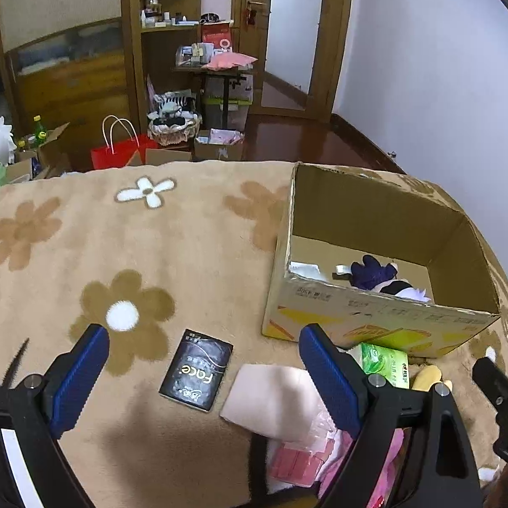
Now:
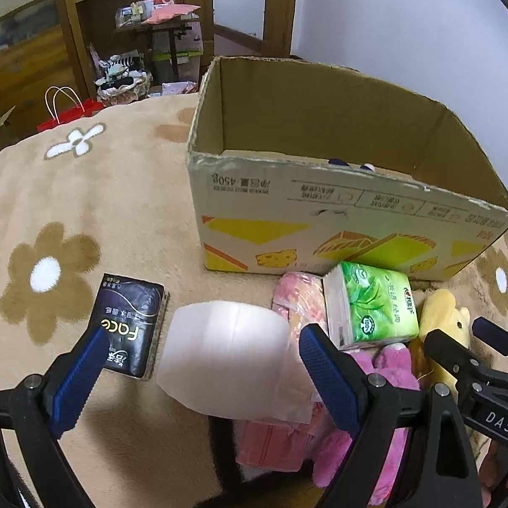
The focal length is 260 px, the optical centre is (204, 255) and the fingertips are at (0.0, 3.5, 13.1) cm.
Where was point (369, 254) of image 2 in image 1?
[382, 338]
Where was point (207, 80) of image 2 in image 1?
[295, 198]
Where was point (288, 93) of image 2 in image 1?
[343, 200]
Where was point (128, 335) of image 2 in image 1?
[204, 379]
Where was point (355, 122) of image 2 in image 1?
[390, 224]
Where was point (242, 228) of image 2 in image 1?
[302, 316]
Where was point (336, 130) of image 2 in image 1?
[373, 230]
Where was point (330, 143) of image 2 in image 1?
[367, 236]
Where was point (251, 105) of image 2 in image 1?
[313, 205]
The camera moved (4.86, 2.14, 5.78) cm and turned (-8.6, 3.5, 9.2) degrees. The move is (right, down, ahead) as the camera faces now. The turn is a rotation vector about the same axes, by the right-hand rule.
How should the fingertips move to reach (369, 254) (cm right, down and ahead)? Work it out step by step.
In image 1: (382, 338)
Lens distortion: too large to triangulate
Depth ≈ 14.6 cm
Right of the camera ≈ 10.8 cm
Down from the camera ≈ -0.1 cm
Offset = (right, down, depth) - fingertips = (10.8, -0.1, 14.6) - (0.0, 3.5, 13.1) = (10.8, -3.6, 1.5) cm
Is that point where the fingertips would close? no
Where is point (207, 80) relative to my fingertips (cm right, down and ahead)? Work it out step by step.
In image 1: (295, 198)
Lens distortion: too large to triangulate
Depth ≈ 13.8 cm
Right of the camera ≈ 0.2 cm
Down from the camera ≈ -11.2 cm
Offset = (right, down, depth) - fingertips = (0.2, -11.2, 13.8) - (0.0, 3.5, 13.1) = (0.2, -14.7, 0.7) cm
Is that point where the fingertips would close? no
